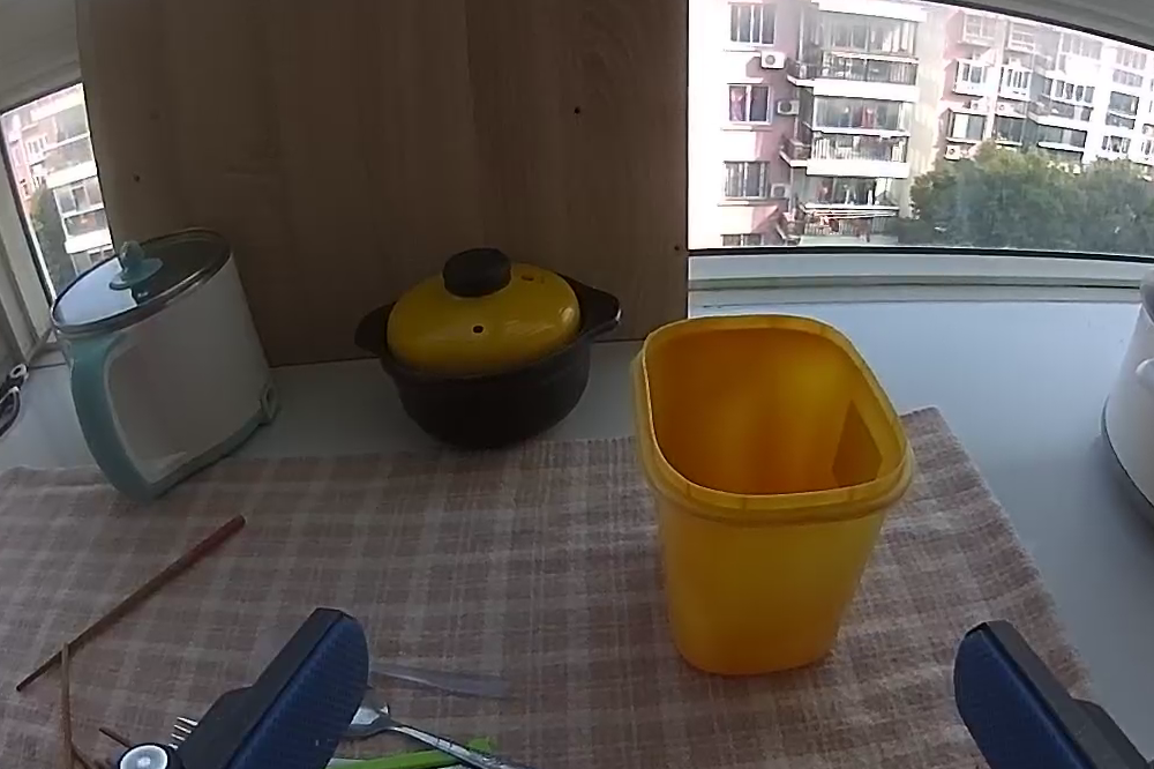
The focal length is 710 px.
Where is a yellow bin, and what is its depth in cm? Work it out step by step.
Pixel: (773, 447)
Edge pixels: (749, 315), (813, 660)
Apparent span = sqrt((813 - 749)^2 + (660 - 315)^2) = 351 px
Actual span: about 18.7 cm
Depth = focal length * actual span / apparent span = 710 * 18.7 / 351 = 37.8 cm
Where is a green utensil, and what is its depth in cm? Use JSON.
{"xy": [395, 760], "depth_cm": 30.7}
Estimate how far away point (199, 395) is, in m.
0.46
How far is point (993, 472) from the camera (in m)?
0.49
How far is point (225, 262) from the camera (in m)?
0.47
